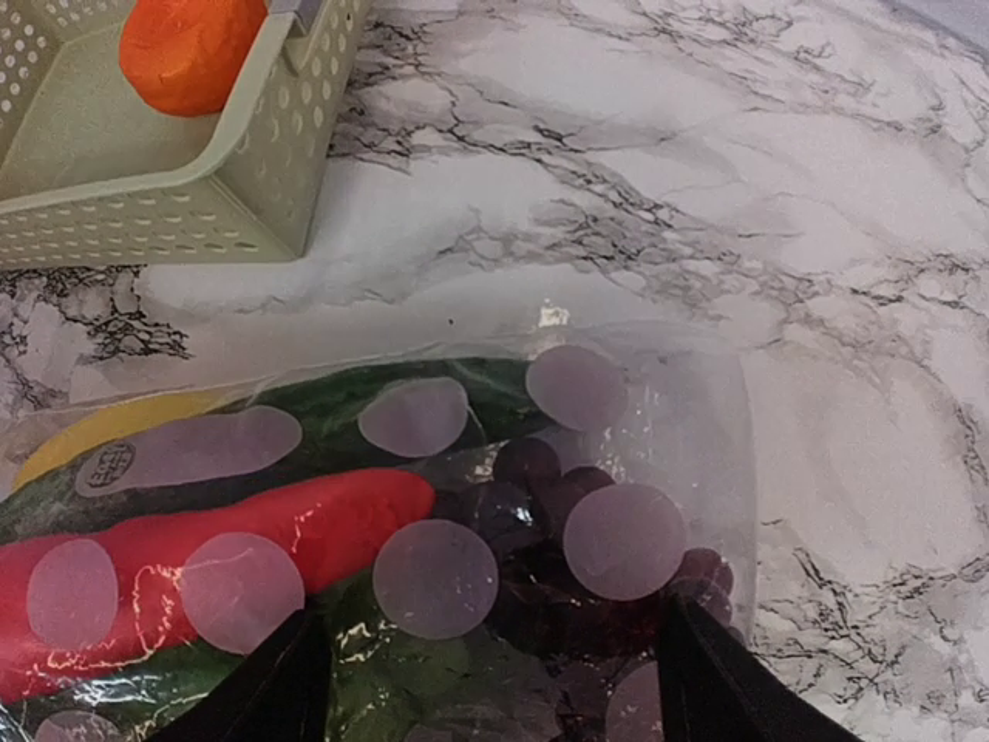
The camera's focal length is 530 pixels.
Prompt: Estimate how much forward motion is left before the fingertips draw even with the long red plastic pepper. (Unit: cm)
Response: Approximately 1.7 centimetres.

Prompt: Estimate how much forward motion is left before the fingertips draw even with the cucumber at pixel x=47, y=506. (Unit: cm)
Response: Approximately 1.8 centimetres.

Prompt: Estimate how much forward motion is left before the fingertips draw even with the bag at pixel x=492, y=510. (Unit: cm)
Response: Approximately 2.3 centimetres.

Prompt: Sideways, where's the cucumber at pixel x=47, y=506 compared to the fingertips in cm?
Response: Looks like 12.0 centimetres left.

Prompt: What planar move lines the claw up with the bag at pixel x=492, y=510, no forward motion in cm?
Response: The move is 0.0 centimetres left and 1.2 centimetres up.

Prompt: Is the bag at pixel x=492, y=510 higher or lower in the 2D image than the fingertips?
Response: The bag at pixel x=492, y=510 is higher in the 2D image.

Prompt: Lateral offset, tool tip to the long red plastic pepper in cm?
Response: Roughly 3.2 centimetres left for the long red plastic pepper.

